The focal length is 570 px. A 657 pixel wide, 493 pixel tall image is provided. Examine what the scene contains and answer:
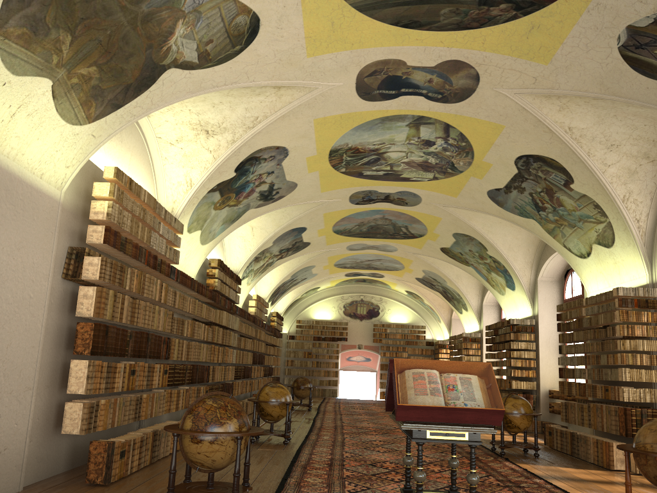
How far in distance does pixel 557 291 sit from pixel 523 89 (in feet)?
36.7

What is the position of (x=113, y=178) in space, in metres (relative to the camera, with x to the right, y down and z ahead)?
(-3.39, -1.26, 8.97)

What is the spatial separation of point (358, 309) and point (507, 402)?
24.6 meters

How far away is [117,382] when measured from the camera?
939cm

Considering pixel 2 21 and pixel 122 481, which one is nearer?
pixel 2 21

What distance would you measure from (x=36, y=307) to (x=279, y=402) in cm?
677

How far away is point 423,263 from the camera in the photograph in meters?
27.7

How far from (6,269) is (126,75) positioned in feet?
10.4

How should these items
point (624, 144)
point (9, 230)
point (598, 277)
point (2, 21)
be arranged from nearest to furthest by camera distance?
point (2, 21) → point (9, 230) → point (624, 144) → point (598, 277)

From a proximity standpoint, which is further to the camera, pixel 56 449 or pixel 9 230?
pixel 56 449

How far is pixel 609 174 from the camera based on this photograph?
12.3 m

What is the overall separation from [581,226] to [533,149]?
9.53ft

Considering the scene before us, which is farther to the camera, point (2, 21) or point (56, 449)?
point (56, 449)

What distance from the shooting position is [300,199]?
58.6 ft

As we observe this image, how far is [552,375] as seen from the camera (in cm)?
1965

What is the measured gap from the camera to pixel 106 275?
28.9ft

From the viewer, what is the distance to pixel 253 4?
27.2ft

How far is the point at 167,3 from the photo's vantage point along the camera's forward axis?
296 inches

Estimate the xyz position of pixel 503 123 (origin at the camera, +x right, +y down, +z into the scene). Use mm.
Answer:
(3826, -2927, 12402)

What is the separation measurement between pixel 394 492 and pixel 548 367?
1297 centimetres

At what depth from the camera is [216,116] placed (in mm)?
11715

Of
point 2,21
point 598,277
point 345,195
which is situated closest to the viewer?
point 2,21

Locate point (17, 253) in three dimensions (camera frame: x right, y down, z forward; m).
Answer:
(-4.01, -0.06, 7.34)
